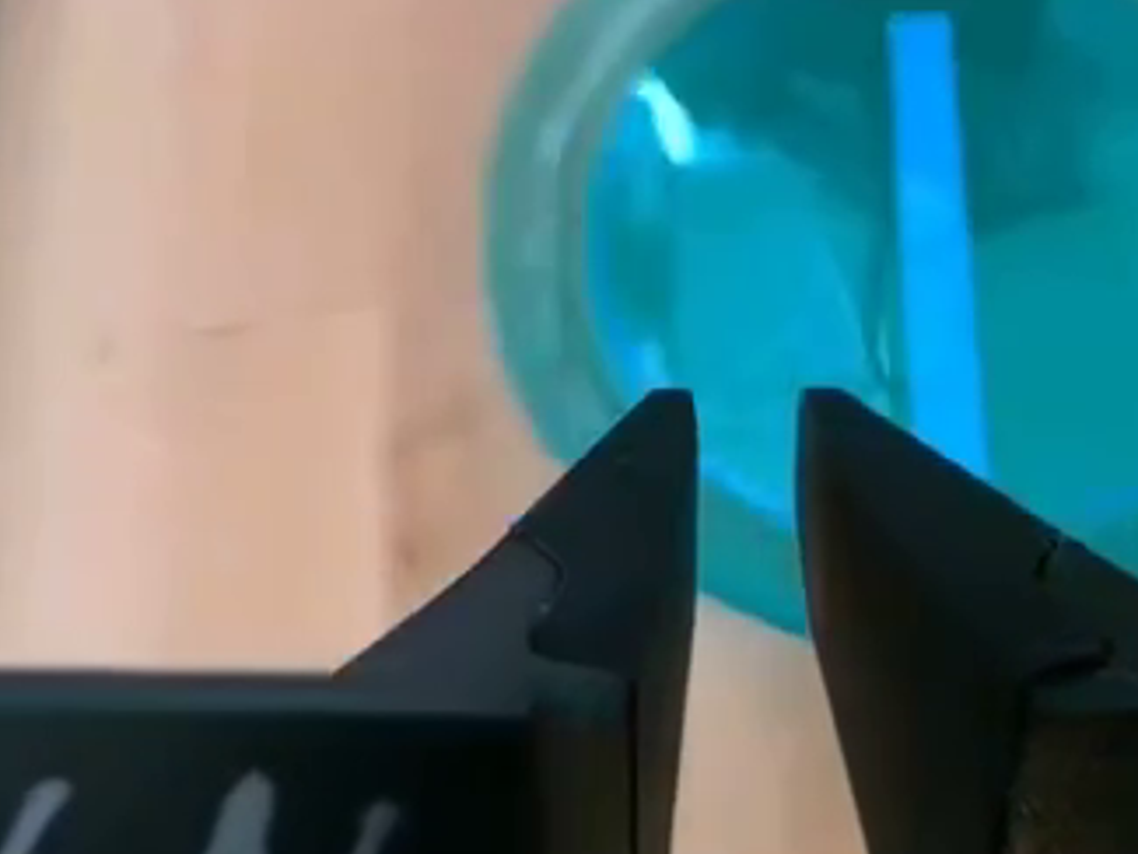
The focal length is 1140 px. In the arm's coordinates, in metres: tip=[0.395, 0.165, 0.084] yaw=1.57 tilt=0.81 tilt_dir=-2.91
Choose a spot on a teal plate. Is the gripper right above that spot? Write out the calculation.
Teal plate: at (961, 148)
Going straight down, the gripper lands at: (841, 600)
Error right in the picture ≈ 0.029 m
Error up in the picture ≈ 0.081 m
Picture right, in the arm's axes = (cos(yaw), sin(yaw)) = (cos(1.57), sin(1.57)) = (0.001, 1.000)
Picture up, in the arm's axes = (-sin(yaw), cos(yaw)) = (-1.000, 0.001)
Move = error right · picture right + error up · picture up = 0.029 · (0.001, 1.000) + 0.081 · (-1.000, 0.001) = (-0.081, 0.029) m
Goal = tip + move = (0.395, 0.165) + (-0.081, 0.029) = (0.314, 0.194) m
Distance to move = √((-0.081)² + 0.029²) = 0.086 m
Lined up (within 0.02 m)? 0.086 ≥ 0.02, so no
